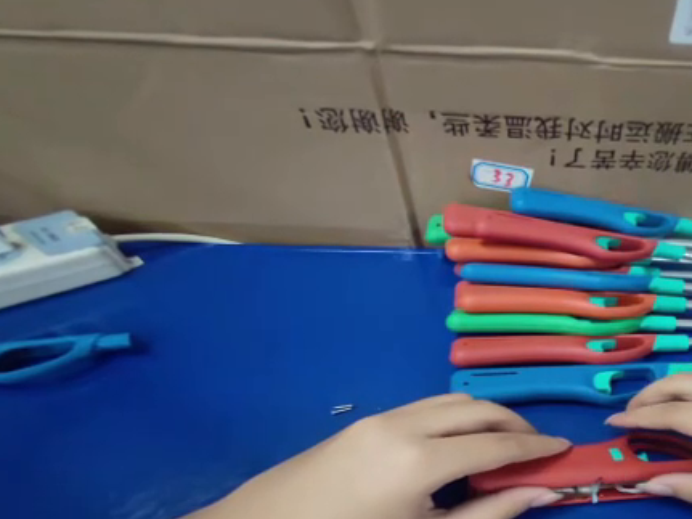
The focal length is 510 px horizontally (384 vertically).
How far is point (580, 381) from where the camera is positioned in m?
0.27

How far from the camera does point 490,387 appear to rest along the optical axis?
0.921 feet

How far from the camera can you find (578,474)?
0.665 ft

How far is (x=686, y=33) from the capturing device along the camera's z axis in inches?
11.77

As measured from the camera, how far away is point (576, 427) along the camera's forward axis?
0.788 feet

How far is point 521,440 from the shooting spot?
0.638 feet

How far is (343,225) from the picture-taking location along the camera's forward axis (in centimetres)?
47.4
